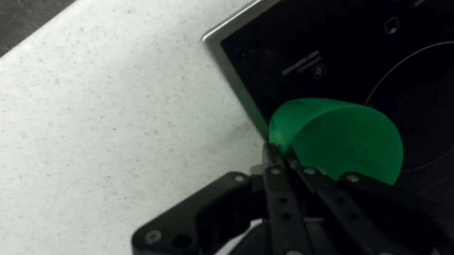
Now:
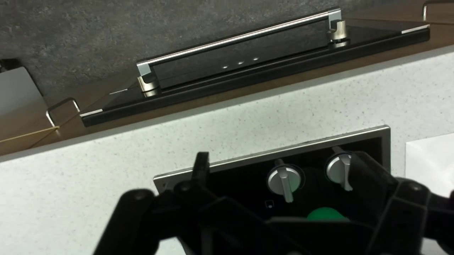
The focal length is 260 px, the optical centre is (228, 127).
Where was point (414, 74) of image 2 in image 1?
out of view
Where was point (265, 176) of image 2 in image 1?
out of view
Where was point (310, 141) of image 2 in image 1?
out of view
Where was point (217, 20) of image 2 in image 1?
out of view
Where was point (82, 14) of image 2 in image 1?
out of view
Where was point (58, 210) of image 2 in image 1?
[77, 152]
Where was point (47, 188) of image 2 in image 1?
[45, 118]
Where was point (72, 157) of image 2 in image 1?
[62, 42]
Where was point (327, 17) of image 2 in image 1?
out of view
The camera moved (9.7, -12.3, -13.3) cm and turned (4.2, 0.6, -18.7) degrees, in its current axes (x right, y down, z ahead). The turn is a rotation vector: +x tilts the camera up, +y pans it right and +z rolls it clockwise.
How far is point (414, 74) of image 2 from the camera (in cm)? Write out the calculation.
In image 1: out of view, so can't triangulate
Estimated depth ≈ 28.6 cm
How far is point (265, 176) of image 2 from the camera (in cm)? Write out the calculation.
In image 1: out of view, so can't triangulate
Estimated depth ≈ 33.9 cm
